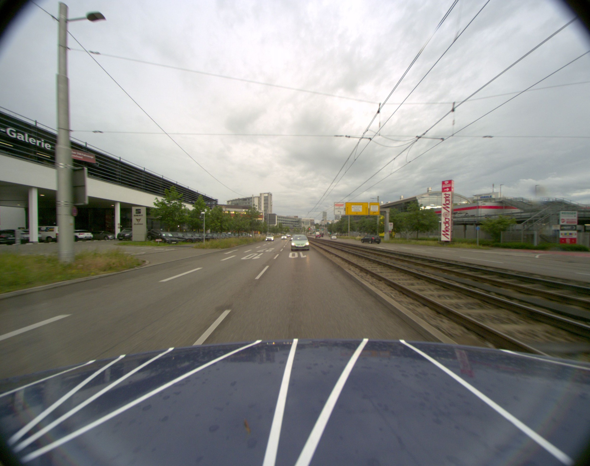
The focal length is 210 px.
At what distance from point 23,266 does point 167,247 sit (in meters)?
15.9

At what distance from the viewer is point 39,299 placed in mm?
6031

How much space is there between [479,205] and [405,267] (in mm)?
65300

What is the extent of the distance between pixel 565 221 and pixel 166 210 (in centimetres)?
5312

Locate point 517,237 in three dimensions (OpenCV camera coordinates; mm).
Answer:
(31325, 349, 29379)

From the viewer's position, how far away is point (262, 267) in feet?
35.6

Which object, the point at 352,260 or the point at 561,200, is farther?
the point at 561,200

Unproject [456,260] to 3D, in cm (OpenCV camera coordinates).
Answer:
(999, 157, 1287)

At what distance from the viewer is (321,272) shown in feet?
29.1

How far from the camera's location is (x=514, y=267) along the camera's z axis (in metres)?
10.5

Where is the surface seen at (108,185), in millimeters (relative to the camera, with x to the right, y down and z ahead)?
(-27350, -7226, 30114)

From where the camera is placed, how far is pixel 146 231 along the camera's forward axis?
27.5 meters

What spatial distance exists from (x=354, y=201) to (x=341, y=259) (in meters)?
34.4

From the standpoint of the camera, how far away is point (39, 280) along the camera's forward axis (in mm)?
7082

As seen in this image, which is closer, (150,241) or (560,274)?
(560,274)

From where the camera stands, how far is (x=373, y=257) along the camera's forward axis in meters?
13.5

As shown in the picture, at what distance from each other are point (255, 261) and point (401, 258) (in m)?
9.60

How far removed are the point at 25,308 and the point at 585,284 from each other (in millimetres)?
15916

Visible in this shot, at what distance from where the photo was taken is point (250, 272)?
935 cm

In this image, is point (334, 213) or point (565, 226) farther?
point (334, 213)

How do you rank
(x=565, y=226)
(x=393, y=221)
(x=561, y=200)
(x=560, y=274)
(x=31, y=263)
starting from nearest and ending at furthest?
(x=31, y=263)
(x=560, y=274)
(x=565, y=226)
(x=393, y=221)
(x=561, y=200)

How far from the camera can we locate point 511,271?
915 centimetres

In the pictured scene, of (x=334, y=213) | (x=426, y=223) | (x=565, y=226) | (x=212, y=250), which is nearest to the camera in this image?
(x=212, y=250)
